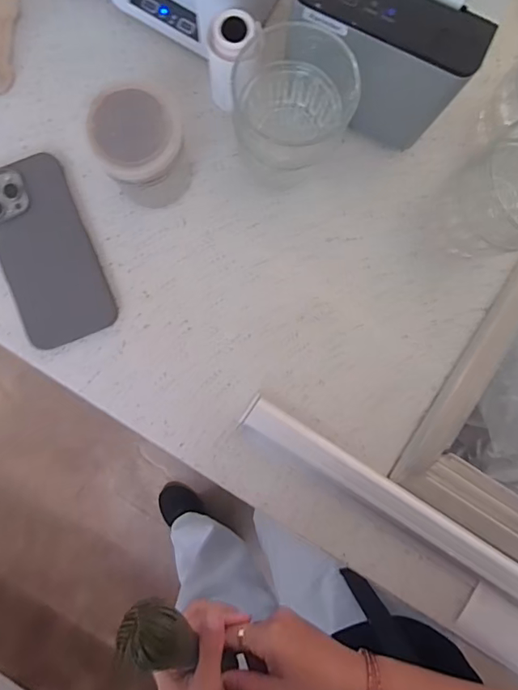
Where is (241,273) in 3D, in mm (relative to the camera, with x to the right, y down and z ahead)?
(-16, -65, 416)

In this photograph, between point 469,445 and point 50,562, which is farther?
point 50,562

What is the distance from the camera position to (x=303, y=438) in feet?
1.338

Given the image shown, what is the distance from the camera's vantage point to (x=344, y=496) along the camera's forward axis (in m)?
0.419

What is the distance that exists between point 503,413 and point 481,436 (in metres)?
0.064

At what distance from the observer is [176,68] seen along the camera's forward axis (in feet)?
1.363

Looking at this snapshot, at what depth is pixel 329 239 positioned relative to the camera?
0.420m

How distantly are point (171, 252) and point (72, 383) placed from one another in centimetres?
14.5

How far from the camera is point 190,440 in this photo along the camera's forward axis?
1.359 feet

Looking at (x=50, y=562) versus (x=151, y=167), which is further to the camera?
(x=50, y=562)

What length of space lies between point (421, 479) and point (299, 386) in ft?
0.441

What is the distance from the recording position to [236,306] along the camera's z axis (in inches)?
16.38

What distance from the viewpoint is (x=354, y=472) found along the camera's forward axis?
1.352 ft

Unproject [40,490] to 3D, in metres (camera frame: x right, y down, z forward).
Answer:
(-0.557, 0.370, 1.198)

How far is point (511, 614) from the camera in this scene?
1.380ft

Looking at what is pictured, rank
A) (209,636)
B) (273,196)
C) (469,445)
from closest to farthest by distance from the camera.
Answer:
(209,636), (273,196), (469,445)

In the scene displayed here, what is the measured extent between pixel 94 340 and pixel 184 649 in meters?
0.247

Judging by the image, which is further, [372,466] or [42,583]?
[42,583]

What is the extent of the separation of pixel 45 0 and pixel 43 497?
3.666ft

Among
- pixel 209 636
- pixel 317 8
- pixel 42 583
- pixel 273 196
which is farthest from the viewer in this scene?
pixel 42 583

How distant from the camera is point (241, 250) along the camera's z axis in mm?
415

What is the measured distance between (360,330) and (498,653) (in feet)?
1.009

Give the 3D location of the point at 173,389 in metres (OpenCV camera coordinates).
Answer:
(-0.076, 0.039, 0.413)
